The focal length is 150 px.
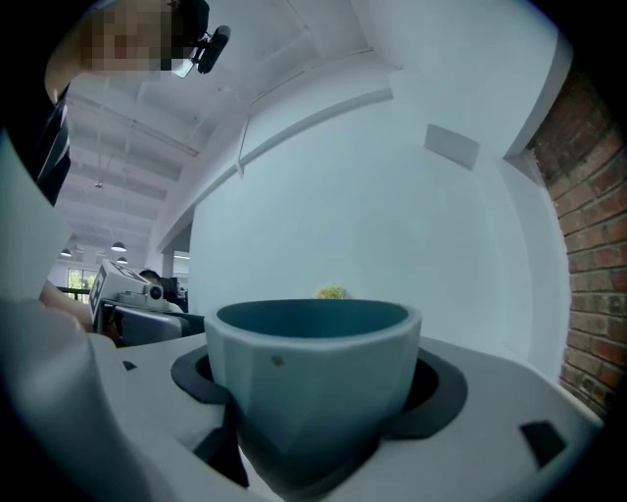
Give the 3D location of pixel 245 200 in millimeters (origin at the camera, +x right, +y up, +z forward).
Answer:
(-513, 391, 1001)

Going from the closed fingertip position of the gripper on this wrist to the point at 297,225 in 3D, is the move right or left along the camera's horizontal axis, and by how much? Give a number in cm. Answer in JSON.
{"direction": "left", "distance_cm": 8.3}

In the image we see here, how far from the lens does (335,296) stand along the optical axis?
523mm

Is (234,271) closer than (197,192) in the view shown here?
Yes

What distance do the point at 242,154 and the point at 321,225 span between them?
1047 millimetres

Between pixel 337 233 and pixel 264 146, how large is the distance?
0.95 metres

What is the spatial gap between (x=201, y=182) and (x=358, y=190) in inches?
75.94

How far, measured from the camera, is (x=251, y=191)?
985mm

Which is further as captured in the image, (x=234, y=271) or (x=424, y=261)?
(x=234, y=271)

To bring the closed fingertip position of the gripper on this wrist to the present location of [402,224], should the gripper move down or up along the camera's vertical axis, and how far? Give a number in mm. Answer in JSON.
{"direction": "up", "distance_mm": 168}

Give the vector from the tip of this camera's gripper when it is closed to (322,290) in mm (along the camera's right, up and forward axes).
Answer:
(36, -83, 424)

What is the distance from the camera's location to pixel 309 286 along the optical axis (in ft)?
2.19

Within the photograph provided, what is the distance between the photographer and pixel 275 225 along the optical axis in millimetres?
815

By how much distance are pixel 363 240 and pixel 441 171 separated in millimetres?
459

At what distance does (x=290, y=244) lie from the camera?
29.47 inches

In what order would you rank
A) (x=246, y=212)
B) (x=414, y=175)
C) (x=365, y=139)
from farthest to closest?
(x=246, y=212)
(x=365, y=139)
(x=414, y=175)

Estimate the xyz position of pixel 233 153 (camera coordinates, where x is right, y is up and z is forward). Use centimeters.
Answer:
(-78.3, 96.4, 116.2)

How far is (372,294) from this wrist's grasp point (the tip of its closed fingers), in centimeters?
49.8

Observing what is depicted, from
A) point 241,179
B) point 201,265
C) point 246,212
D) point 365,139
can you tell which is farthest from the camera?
point 201,265

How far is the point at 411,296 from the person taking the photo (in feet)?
1.54

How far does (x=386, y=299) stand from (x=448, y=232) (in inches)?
13.55

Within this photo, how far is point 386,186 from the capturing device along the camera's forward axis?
22.34 inches

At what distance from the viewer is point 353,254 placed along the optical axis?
1.954 feet

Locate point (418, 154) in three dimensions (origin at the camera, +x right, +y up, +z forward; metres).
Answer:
(0.466, 0.444, 0.509)

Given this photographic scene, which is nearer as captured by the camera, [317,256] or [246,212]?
[317,256]

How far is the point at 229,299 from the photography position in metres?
0.93

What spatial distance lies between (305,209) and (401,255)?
49.6 cm
